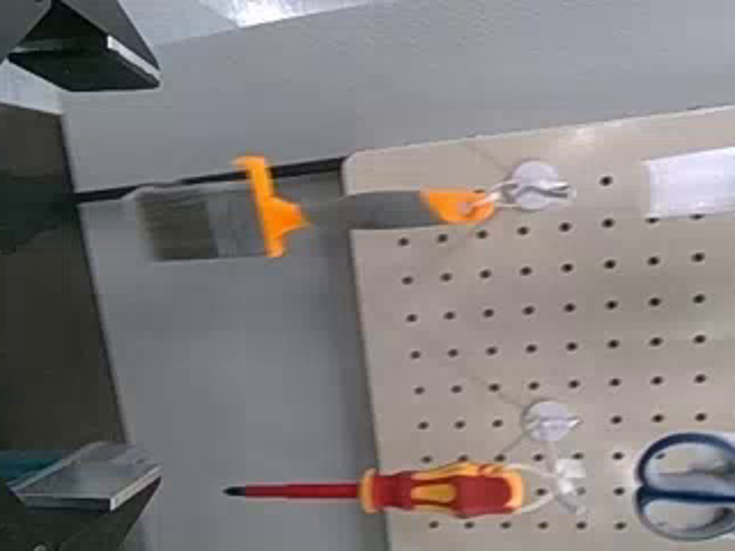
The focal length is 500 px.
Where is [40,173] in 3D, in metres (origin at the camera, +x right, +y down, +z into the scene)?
(-0.274, -0.086, 0.440)

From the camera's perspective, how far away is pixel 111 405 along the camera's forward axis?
486 millimetres

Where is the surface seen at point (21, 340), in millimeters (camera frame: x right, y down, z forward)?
(-270, 52, 410)

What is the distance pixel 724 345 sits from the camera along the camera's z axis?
326mm

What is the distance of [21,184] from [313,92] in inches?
9.78

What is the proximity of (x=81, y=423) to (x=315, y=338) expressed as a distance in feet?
0.73

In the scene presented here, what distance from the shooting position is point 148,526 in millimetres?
510

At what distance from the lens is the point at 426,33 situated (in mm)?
369

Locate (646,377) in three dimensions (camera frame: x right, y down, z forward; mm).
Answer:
(201, 74, 342)

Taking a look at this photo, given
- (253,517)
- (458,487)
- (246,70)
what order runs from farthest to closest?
1. (253,517)
2. (246,70)
3. (458,487)

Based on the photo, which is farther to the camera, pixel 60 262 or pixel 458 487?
pixel 60 262

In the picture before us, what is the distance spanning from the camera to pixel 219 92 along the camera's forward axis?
0.42 meters

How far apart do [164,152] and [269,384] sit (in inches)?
8.65

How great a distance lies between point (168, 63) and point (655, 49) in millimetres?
375

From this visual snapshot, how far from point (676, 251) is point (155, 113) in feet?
1.38

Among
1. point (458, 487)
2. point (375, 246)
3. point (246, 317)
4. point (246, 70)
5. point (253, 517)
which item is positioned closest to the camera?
point (458, 487)

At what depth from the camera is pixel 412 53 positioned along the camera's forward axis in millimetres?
373

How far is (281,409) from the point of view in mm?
450

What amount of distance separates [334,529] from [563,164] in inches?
14.65

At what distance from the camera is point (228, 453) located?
0.47 meters

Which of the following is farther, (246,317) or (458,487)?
(246,317)

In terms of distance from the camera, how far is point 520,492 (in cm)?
29.0

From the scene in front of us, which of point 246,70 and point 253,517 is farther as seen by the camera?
point 253,517
